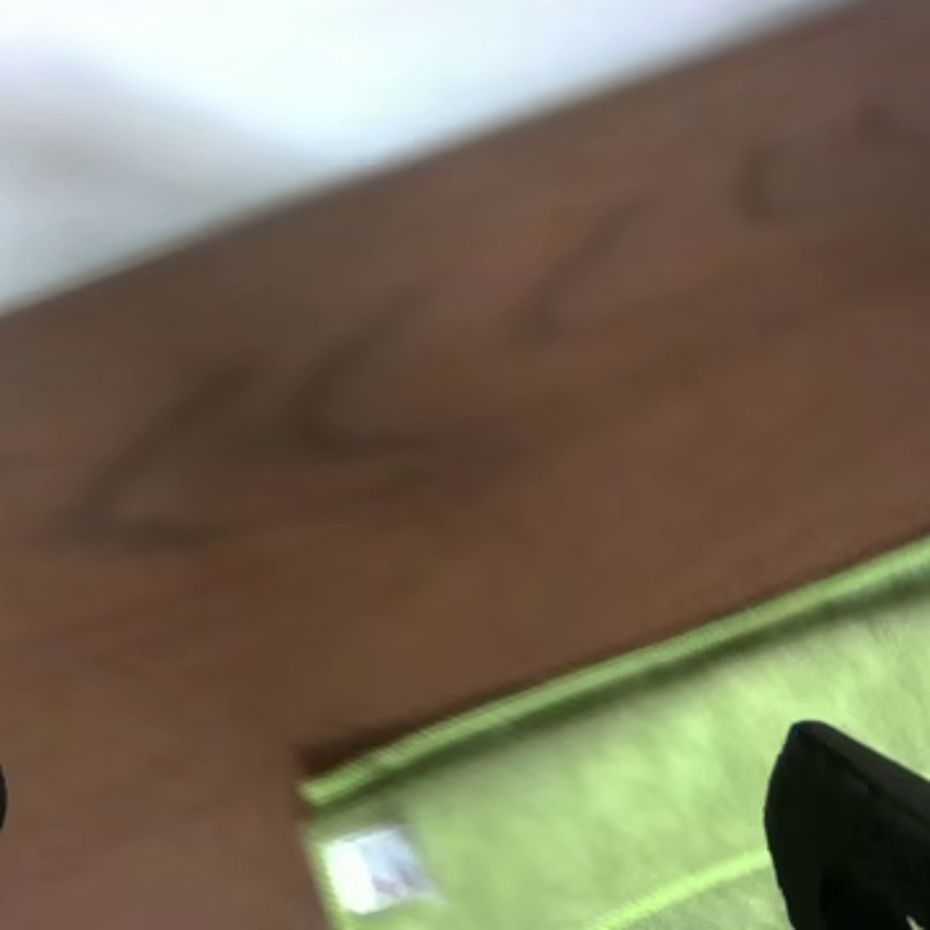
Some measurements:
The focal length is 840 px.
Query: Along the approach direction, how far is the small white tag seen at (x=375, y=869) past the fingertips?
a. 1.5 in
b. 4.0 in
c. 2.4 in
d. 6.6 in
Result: b.
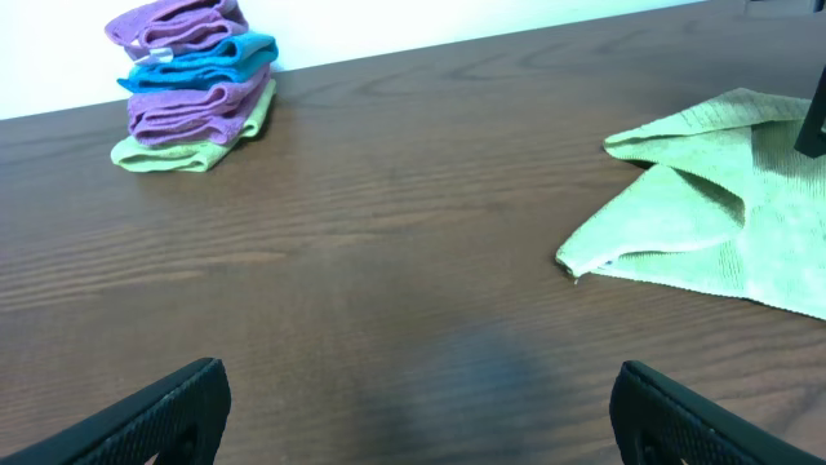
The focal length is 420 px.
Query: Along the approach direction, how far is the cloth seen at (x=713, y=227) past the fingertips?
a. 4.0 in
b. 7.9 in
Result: b.
